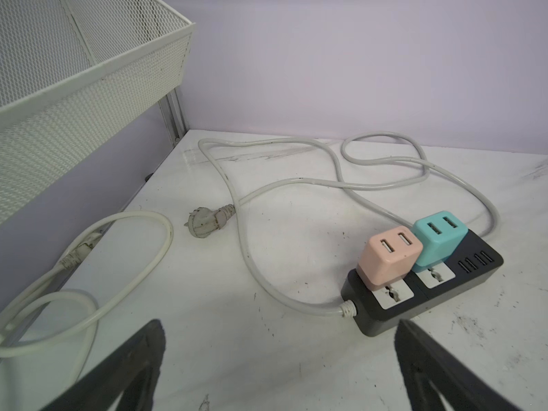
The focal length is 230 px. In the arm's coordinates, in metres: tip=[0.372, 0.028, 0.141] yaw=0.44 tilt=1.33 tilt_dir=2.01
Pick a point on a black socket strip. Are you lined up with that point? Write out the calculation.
Black socket strip: at (458, 284)
Going straight down, the gripper lands at: (280, 407)
Gap right in the image ~ 0.164 m
Gap up in the image ~ 0.074 m
Image right, in the arm's axes = (cos(yaw), sin(yaw)) = (cos(0.44), sin(0.44)) = (0.905, 0.426)
Image up, in the arm's axes = (-sin(yaw), cos(yaw)) = (-0.426, 0.905)
Move = gap right * image right + gap up * image up = 0.164 * (0.905, 0.426) + 0.074 * (-0.426, 0.905) = (0.117, 0.137) m
Goal = tip + move = (0.372, 0.028) + (0.117, 0.137) = (0.489, 0.165) m
Distance to move = sqrt(0.117**2 + 0.137**2) = 0.180 m
Lined up (within 0.02 m)? 0.180 >= 0.02, so no
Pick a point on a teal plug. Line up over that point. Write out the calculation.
Teal plug: at (438, 236)
Going straight down, the gripper lands at: (280, 407)
Gap right in the image ~ 0.132 m
Gap up in the image ~ 0.088 m
Image right, in the arm's axes = (cos(yaw), sin(yaw)) = (cos(0.44), sin(0.44)) = (0.905, 0.426)
Image up, in the arm's axes = (-sin(yaw), cos(yaw)) = (-0.426, 0.905)
Move = gap right * image right + gap up * image up = 0.132 * (0.905, 0.426) + 0.088 * (-0.426, 0.905) = (0.082, 0.136) m
Goal = tip + move = (0.372, 0.028) + (0.082, 0.136) = (0.454, 0.164) m
Distance to move = sqrt(0.082**2 + 0.136**2) = 0.159 m
Lined up already (within 0.02 m)? 0.159 >= 0.02, so no
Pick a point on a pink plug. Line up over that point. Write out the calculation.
Pink plug: at (388, 256)
Going straight down, the gripper lands at: (280, 407)
Gap right in the image ~ 0.083 m
Gap up in the image ~ 0.070 m
Image right, in the arm's axes = (cos(yaw), sin(yaw)) = (cos(0.44), sin(0.44)) = (0.905, 0.426)
Image up, in the arm's axes = (-sin(yaw), cos(yaw)) = (-0.426, 0.905)
Move = gap right * image right + gap up * image up = 0.083 * (0.905, 0.426) + 0.070 * (-0.426, 0.905) = (0.045, 0.099) m
Goal = tip + move = (0.372, 0.028) + (0.045, 0.099) = (0.417, 0.127) m
Distance to move = sqrt(0.045**2 + 0.099**2) = 0.109 m
Lined up already (within 0.02 m)? 0.109 >= 0.02, so no
